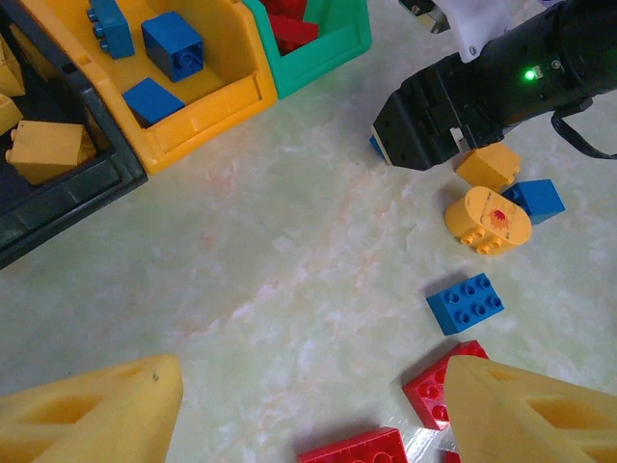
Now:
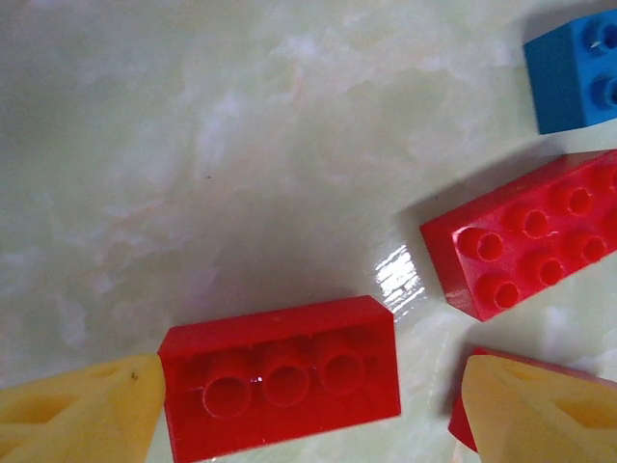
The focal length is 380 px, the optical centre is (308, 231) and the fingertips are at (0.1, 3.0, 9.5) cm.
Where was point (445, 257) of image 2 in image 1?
[416, 400]
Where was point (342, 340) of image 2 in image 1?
[379, 446]
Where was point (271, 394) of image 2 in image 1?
out of view
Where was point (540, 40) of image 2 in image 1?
[431, 298]
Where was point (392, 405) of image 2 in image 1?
out of view
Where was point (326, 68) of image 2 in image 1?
[346, 322]
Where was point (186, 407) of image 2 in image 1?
out of view
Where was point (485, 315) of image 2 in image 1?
[440, 426]
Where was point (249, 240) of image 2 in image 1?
[325, 406]
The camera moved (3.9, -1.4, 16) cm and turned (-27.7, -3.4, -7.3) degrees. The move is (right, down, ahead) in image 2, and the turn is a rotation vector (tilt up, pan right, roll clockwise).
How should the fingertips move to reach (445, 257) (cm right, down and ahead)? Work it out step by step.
Same point in image 1: (416, 400)
Lens distortion: small, but the point shifts too little to triangulate reliably
Depth by eye: about 12.2 cm
Right of the camera = (x - centre x) * depth / focal length = (445 - 308) * 12.2 / 380 = 4.4 cm
Down from the camera = (y - centre y) * depth / focal length = (257 - 231) * 12.2 / 380 = 0.8 cm
Offset = (right, down, depth) - fingertips = (4.4, 0.8, 12.2) - (0.1, 3.0, 9.5) = (4.3, -2.2, 2.7) cm
Would the fingertips close on that exact spot? no
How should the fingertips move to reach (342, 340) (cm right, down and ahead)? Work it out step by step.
Same point in image 1: (379, 446)
Lens distortion: small
Corrected for the turn = (379, 446) rotated by (27.7, 3.4, 7.3) degrees = (378, 252)
Disparity in y = 252 - 340 = -88 px
Pixels from centre = 252 - 231 = 21 px
Depth = (focal length * move down - pixels from centre * move ahead) / disparity = (380 * (-1.4) - 21 * 16) / (-88) = (-532 - 336) / (-88) = -868 / (-88) = 9.9 cm
Right of the camera = (x - centre x) * depth / focal length = (342 - 308) * 9.9 / 380 = 0.9 cm
Down from the camera = (y - centre y) * depth / focal length = (340 - 231) * 9.9 / 380 = 2.8 cm
Offset = (right, down, depth) - fingertips = (0.9, 2.8, 9.9) - (0.1, 3.0, 9.5) = (0.8, -0.2, 0.4) cm
Would the fingertips close on that exact spot? yes
